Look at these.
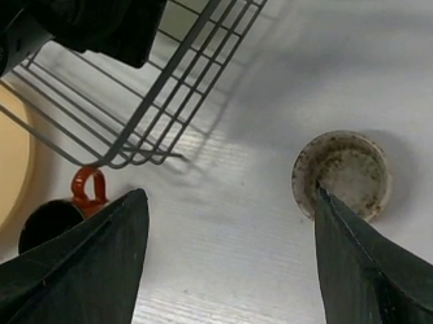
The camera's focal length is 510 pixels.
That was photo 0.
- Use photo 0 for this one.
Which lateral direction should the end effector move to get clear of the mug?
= right
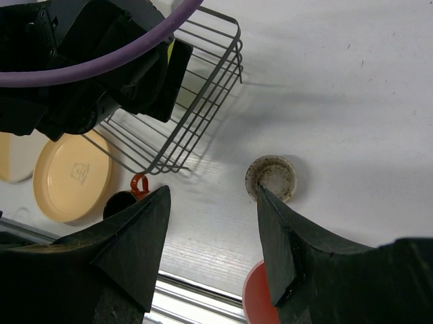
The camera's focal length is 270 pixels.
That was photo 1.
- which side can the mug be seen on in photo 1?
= left
